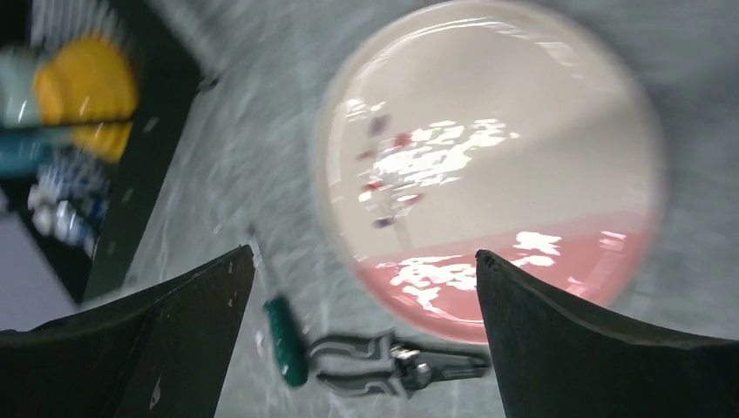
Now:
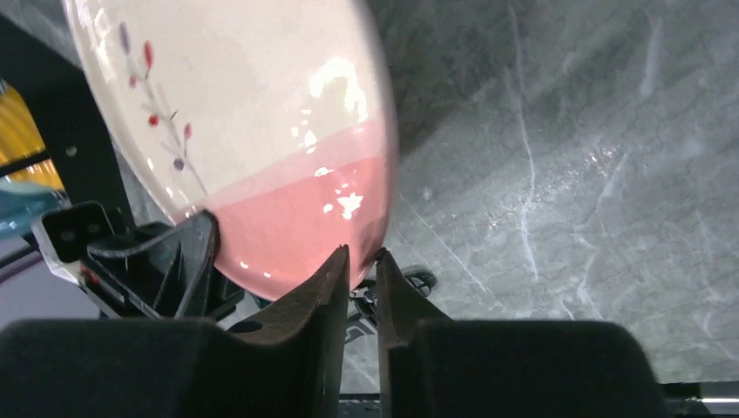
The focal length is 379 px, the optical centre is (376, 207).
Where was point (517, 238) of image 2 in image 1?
hidden
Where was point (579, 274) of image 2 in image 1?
hidden
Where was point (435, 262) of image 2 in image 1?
hidden
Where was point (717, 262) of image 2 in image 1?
out of view
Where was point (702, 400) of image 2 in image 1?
out of view
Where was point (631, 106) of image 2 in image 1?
out of view
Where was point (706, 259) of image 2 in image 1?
out of view
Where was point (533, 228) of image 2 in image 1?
hidden
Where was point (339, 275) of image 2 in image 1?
on the gripper
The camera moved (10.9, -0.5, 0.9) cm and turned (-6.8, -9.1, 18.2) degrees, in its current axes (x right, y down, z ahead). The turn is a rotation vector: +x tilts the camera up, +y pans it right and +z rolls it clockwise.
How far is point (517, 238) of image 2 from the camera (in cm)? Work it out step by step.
In image 1: hidden, so can't triangulate
Estimated depth ≈ 19.3 cm
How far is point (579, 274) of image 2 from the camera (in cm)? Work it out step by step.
In image 1: hidden, so can't triangulate
Estimated depth ≈ 18.5 cm
